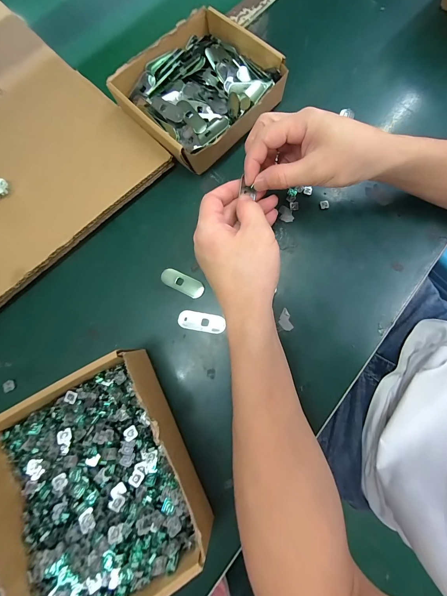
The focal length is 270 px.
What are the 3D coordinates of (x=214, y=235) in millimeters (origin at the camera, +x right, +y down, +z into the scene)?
(-4, -52, 204)

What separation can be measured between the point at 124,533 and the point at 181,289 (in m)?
0.20

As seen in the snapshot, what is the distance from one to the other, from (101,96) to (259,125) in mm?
237

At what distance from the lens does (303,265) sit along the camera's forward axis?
291 millimetres

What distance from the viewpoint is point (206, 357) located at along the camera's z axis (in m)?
0.29

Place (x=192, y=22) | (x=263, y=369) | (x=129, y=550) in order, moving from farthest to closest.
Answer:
(x=192, y=22)
(x=129, y=550)
(x=263, y=369)

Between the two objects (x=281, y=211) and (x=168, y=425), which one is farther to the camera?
(x=281, y=211)

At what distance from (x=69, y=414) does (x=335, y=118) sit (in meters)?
0.34

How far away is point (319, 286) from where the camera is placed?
28.8 centimetres

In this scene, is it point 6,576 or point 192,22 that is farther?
point 192,22

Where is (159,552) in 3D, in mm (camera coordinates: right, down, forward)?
(-42, 183, 244)

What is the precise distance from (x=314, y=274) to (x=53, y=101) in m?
0.40

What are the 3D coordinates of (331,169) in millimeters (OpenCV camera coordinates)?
(92, -110, 198)

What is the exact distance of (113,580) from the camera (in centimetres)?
24.7

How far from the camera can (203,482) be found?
0.906 feet

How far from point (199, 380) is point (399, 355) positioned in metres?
0.31

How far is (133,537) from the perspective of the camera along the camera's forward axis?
0.831ft

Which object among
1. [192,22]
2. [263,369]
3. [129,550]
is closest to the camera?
[263,369]

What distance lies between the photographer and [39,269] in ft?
1.00

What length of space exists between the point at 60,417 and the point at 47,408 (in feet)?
0.05

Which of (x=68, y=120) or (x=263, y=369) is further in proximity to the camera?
(x=68, y=120)

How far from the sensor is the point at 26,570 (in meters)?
0.27

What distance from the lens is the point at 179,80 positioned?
0.997 feet
